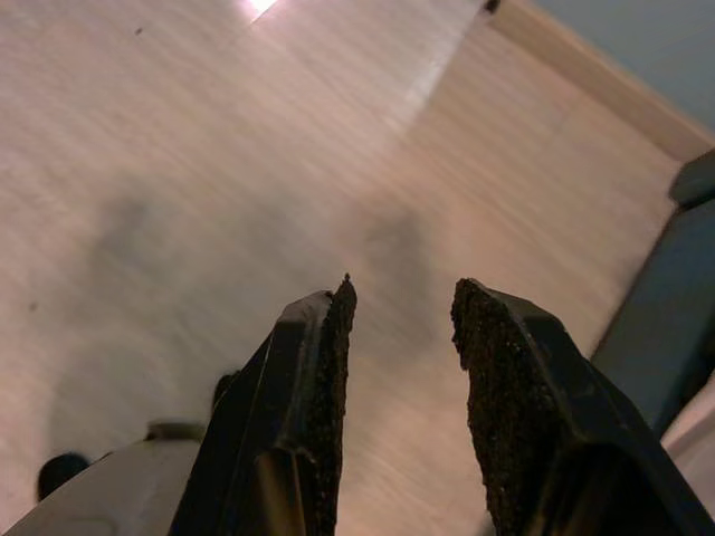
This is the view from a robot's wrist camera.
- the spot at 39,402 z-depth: 58.7cm.
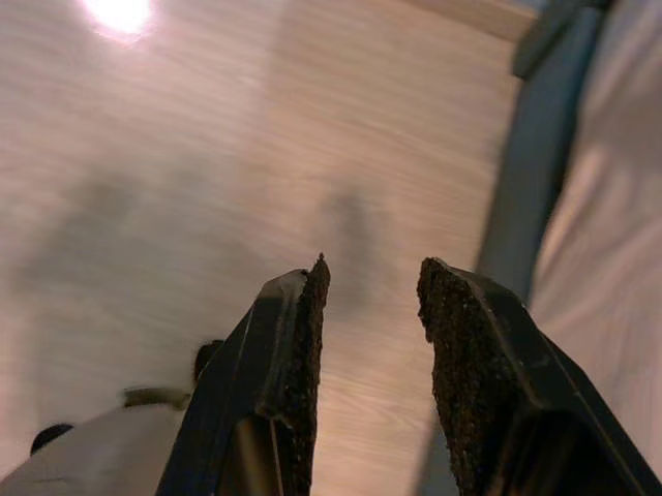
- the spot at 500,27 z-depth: 84.4cm.
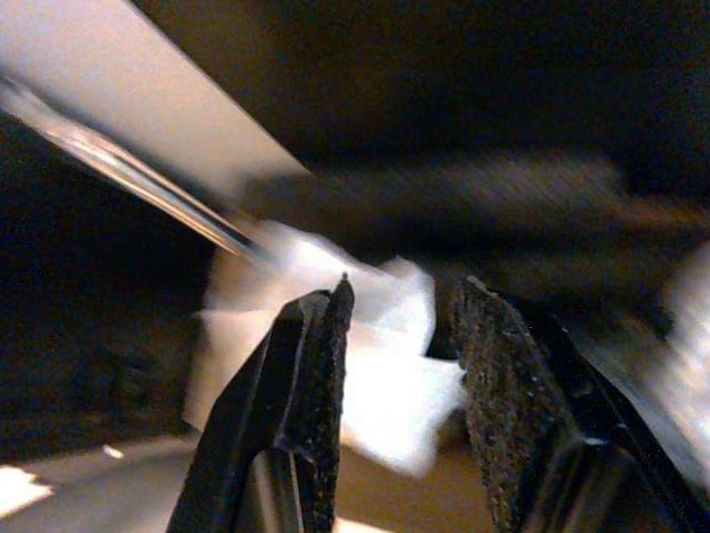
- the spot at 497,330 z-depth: 8.3cm.
